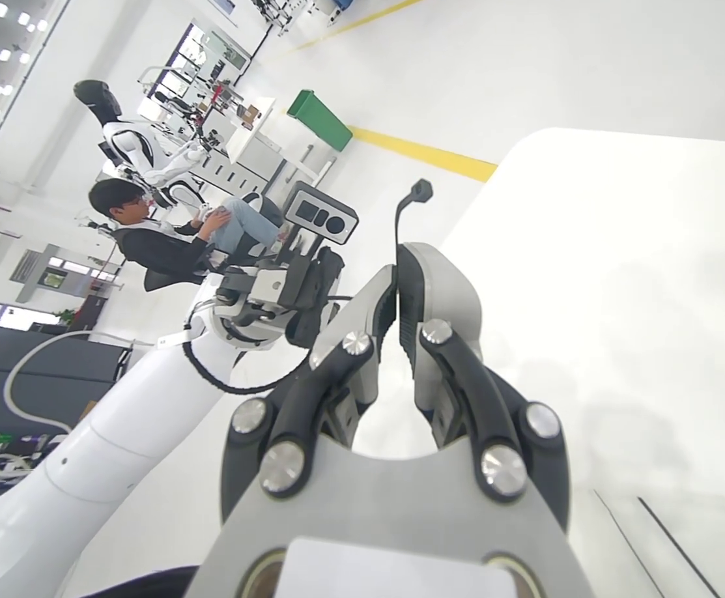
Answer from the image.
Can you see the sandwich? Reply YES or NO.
NO
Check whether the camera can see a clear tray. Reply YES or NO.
NO
